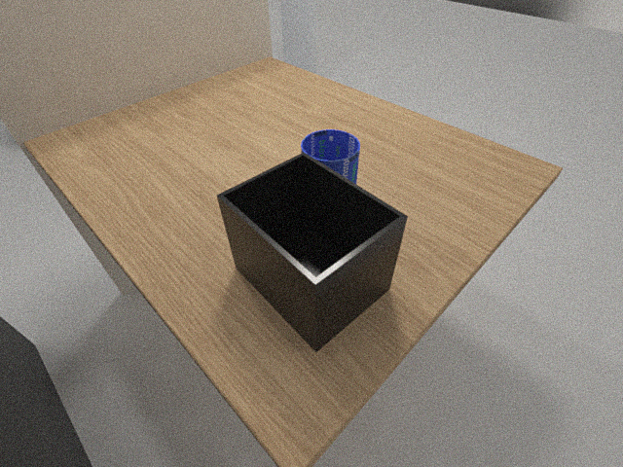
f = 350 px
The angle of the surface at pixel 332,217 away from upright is 0 degrees.
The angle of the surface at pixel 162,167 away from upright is 90 degrees.
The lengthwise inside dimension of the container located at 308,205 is 18.4 cm.
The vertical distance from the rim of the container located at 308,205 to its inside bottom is 14.8 cm.
